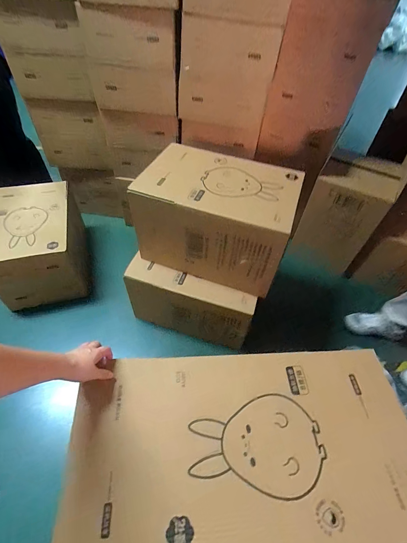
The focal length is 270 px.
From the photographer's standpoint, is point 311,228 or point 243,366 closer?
point 243,366

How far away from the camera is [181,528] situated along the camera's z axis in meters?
0.469

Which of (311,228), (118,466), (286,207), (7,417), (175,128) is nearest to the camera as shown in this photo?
(118,466)

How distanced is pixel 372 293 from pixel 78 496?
1.459 meters

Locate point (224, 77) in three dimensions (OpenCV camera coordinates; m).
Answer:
(0.082, -0.747, 1.054)

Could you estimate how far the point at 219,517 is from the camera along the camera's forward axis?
1.575ft

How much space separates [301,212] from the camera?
136.4cm

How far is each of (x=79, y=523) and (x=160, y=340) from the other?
902mm

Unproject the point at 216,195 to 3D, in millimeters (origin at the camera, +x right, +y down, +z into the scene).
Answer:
(41, -245, 876)

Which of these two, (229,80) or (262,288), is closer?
(262,288)

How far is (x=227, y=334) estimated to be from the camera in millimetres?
1176

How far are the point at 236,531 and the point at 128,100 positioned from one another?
136.3 cm

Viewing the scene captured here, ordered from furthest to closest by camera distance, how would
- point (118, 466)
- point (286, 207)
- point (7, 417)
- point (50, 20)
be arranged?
1. point (7, 417)
2. point (50, 20)
3. point (286, 207)
4. point (118, 466)

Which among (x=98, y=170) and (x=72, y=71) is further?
(x=98, y=170)

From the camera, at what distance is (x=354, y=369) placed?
0.641m

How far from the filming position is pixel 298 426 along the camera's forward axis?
568 mm

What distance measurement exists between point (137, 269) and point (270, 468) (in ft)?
2.540

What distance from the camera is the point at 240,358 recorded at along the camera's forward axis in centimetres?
64.1

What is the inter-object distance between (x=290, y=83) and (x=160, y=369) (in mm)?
1192

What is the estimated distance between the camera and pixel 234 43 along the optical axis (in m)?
0.908

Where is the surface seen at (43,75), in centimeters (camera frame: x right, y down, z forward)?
(-65.7, -80.7, 112.4)

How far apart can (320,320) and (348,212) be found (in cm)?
63.6

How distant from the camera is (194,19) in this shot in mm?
785
